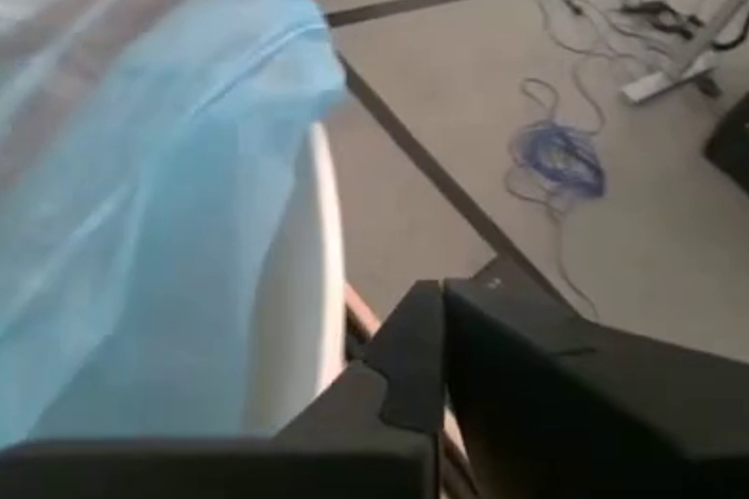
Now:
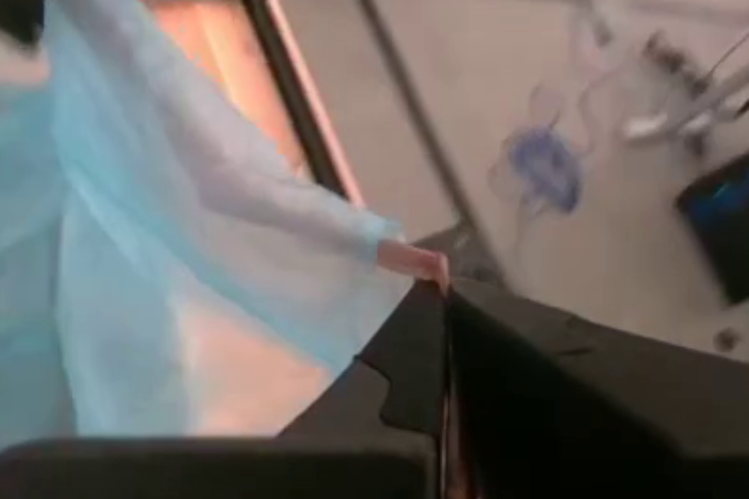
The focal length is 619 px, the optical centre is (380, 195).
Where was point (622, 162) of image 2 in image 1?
[636, 127]
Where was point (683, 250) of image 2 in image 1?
[729, 197]
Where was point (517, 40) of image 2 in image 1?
[491, 39]
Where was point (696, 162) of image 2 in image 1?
[713, 103]
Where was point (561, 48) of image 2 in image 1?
[537, 33]
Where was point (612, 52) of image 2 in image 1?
[589, 22]
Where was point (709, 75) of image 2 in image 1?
[696, 13]
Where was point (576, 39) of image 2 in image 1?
[548, 20]
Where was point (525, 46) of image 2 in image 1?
[500, 42]
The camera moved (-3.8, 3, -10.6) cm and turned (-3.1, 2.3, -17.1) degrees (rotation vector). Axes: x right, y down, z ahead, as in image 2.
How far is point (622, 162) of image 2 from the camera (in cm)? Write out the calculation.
Same point in image 1: (636, 127)
Lens distortion: small
With the camera's turn undone = (636, 127) rotated by (3.1, -2.3, 17.1) degrees = (622, 169)
Parallax in y = 169 - 162 = 7 px, too small to triangulate
Depth by eye ≈ 235.0 cm
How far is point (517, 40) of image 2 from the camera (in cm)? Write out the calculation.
Same point in image 1: (491, 39)
Lens distortion: small
With the camera's turn undone = (491, 39) rotated by (3.1, -2.3, 17.1) degrees = (513, 41)
Parallax in x = 513 - 517 = -4 px, too small to triangulate
Depth by eye ≈ 238.4 cm
